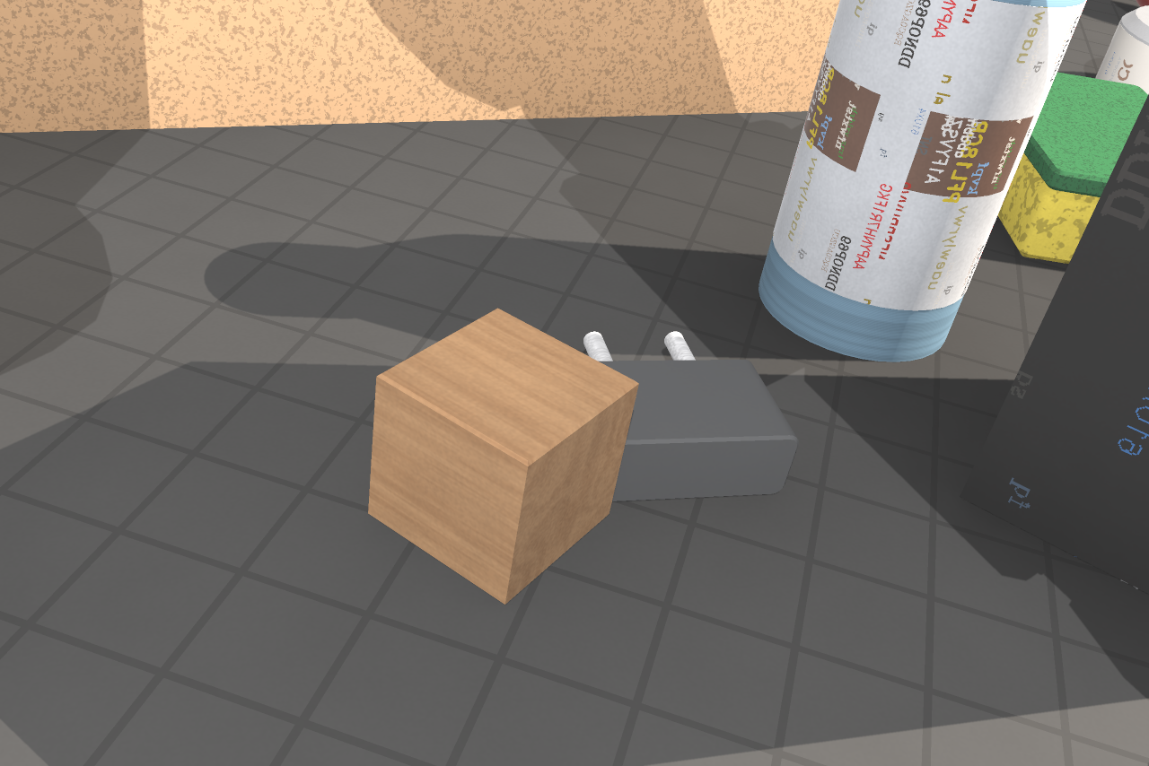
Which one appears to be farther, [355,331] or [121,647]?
[355,331]

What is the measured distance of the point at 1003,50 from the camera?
0.227m

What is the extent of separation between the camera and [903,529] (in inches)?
8.69

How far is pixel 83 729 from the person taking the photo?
157 millimetres

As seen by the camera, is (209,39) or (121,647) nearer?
(121,647)

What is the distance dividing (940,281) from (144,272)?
0.184 meters

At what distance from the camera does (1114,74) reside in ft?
1.497

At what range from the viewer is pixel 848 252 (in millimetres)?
258

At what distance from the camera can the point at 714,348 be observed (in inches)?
10.42

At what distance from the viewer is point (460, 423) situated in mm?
176

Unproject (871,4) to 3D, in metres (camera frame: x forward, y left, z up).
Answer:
(0.235, -0.063, 0.080)

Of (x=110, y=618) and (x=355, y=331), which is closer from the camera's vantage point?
(x=110, y=618)

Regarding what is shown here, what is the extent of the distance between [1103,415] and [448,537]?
0.122 meters

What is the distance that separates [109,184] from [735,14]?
20.5cm

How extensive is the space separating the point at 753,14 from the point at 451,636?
265 mm

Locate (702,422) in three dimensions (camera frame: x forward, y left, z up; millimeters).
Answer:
(213, -25, -8)

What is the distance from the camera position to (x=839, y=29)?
0.809 feet

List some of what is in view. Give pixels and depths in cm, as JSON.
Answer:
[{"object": "plug", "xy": [698, 428], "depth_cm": 21.2}]
